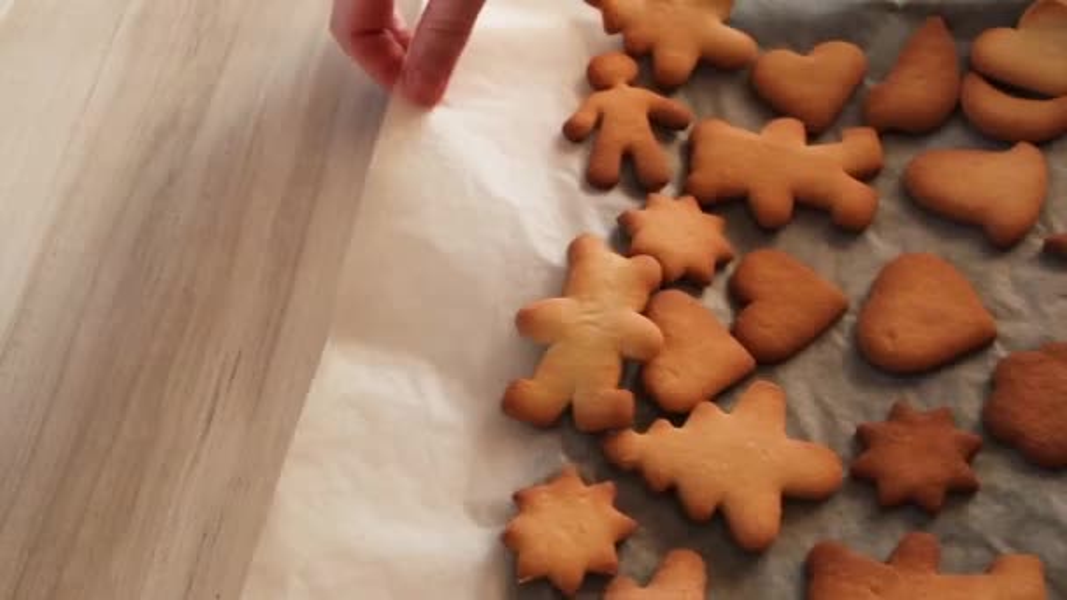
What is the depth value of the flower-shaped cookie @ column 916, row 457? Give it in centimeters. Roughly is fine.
62cm.
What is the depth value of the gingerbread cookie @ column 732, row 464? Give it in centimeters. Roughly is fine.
63cm.
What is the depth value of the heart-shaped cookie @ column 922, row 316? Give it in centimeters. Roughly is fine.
65cm.
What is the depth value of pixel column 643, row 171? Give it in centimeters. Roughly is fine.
69cm.
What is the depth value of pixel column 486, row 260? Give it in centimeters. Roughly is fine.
67cm.
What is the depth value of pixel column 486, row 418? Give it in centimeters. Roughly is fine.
65cm.
